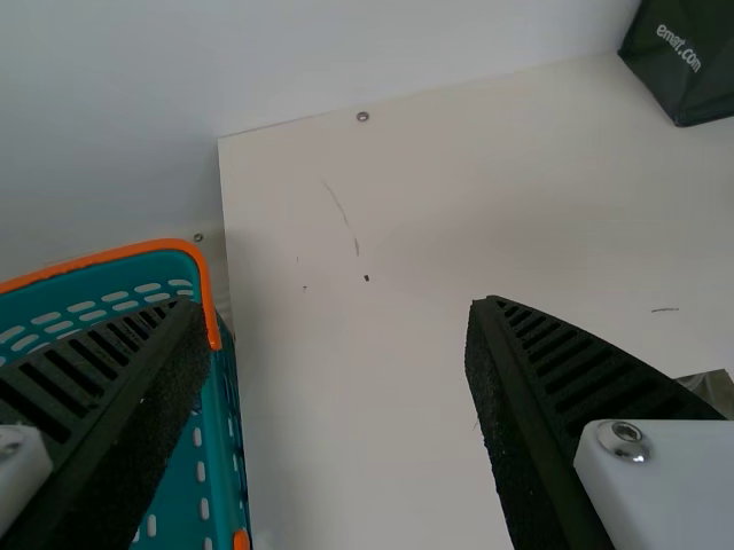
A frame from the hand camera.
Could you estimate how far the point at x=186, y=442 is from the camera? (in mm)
roughly 361 millimeters

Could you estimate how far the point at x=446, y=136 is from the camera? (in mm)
roughly 487 millimeters

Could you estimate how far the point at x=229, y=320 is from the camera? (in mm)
roughly 452 millimeters

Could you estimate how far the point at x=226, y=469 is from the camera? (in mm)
roughly 291 millimeters

